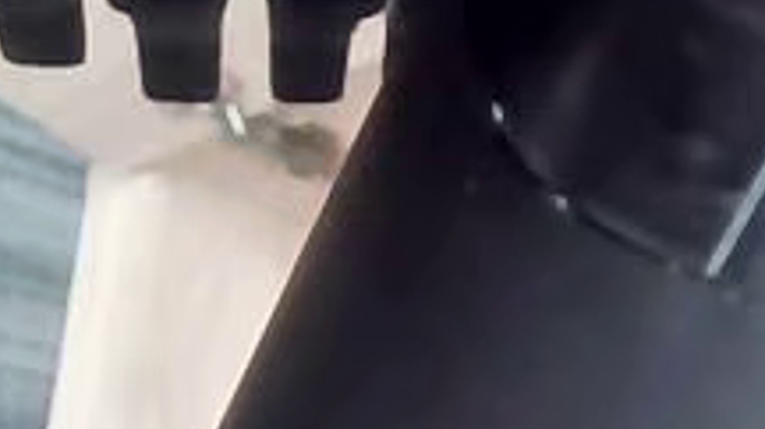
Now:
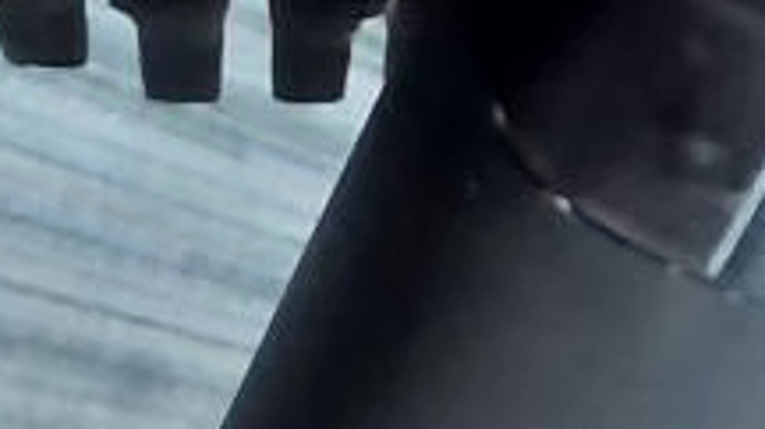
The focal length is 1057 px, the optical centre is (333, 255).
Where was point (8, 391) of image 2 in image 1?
out of view
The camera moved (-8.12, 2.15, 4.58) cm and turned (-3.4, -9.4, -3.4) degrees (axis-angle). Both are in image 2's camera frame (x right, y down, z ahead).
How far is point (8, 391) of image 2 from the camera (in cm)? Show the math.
In image 1: out of view, so can't triangulate
Depth ≈ 48.4 cm
